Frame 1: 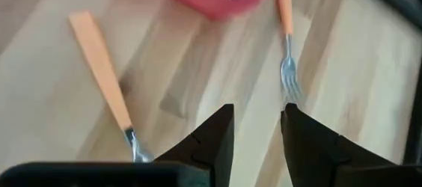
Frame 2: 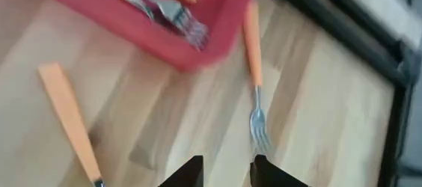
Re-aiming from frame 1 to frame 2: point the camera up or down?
up
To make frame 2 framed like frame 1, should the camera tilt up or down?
down
